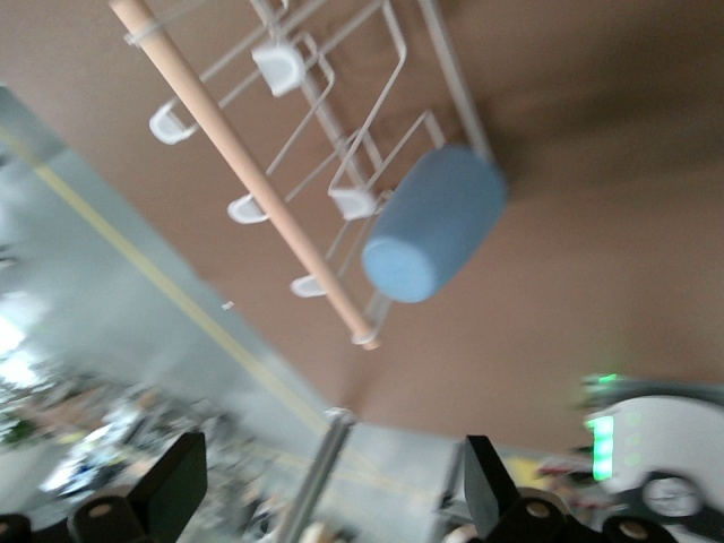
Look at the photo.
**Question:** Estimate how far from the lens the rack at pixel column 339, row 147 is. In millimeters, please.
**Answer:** Roughly 413 millimeters from the viewpoint.

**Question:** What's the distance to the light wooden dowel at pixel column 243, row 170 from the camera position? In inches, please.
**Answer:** Its depth is about 9.4 inches.

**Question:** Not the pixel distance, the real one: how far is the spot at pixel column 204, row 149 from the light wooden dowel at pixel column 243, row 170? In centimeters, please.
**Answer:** approx 29.4 centimeters

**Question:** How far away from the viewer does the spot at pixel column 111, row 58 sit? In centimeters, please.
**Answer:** I'd say 44.3 centimeters.

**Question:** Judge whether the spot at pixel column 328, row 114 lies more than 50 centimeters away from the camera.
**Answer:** Nope.

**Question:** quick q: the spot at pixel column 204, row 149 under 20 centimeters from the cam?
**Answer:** Nope.

